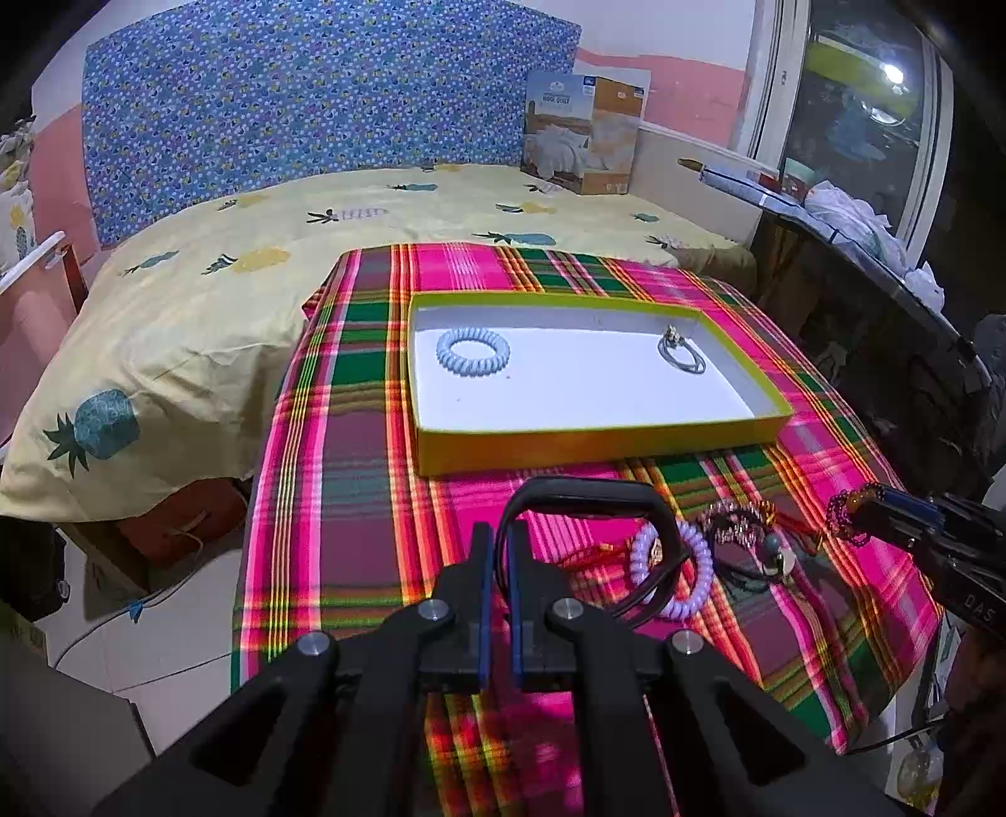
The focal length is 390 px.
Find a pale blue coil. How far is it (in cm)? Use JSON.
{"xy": [452, 361], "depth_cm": 25.9}
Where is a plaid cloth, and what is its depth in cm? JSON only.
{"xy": [351, 537], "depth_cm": 16.9}
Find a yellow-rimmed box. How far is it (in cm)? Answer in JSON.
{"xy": [585, 389], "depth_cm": 26.7}
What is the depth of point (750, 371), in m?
0.28
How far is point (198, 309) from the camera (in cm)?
41.1
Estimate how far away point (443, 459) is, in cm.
19.4
